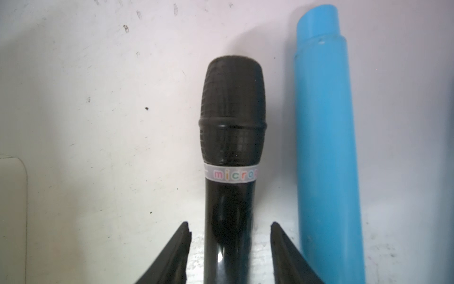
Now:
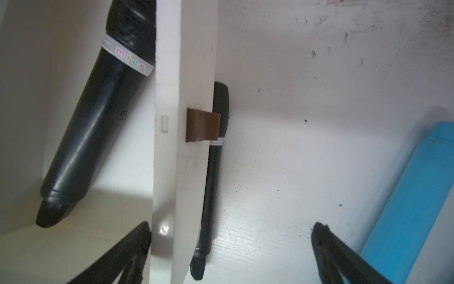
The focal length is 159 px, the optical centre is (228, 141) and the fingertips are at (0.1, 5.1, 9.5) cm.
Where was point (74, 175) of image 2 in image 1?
out of view
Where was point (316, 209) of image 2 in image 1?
[201, 214]
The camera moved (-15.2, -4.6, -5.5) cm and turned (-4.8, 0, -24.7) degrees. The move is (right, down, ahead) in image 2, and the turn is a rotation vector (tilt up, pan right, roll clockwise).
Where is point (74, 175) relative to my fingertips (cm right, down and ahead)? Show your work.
In image 1: out of view, so can't triangulate
Estimated depth ~ 20.5 cm
Right of the camera ~ -19.8 cm
Down from the camera ~ 4.2 cm
Offset = (right, down, depth) - fingertips = (-19.8, 4.2, 20.5) - (0.1, 5.1, 9.5) = (-19.9, -0.9, 11.0) cm
Between the fingers? no
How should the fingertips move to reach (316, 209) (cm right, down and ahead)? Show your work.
In image 1: (201, 214)
Lens distortion: small
Corrected for the turn = (201, 214) rotated by (4.8, 0, 24.7) degrees = (177, 182)
Parallax in x = 177 - 316 = -139 px
Pixels from centre = 177 - 228 = -51 px
Depth = (focal length * move right - pixels from centre * move ahead) / parallax = (159 * (-15.2) - (-51) * (-5.5)) / (-139) = (-2416.8 - 280.5) / (-139) = -2697.3 / (-139) = 19.4 cm
Right of the camera ~ 10.8 cm
Down from the camera ~ 7.8 cm
Offset = (right, down, depth) - fingertips = (10.8, 7.8, 19.4) - (0.1, 5.1, 9.5) = (10.7, 2.7, 9.9) cm
Between the fingers? no
